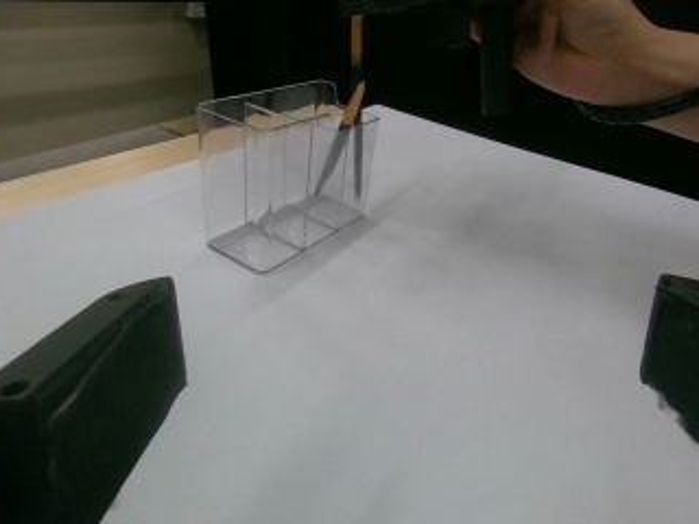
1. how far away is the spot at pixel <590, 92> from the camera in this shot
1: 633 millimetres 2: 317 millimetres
2
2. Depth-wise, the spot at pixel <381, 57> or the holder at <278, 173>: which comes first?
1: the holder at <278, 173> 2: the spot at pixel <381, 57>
1
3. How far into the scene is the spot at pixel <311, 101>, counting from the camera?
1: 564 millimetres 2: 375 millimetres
2
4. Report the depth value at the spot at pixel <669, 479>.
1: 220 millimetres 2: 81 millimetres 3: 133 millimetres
1
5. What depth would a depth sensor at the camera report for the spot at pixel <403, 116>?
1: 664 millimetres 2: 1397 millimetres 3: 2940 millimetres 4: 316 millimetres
1
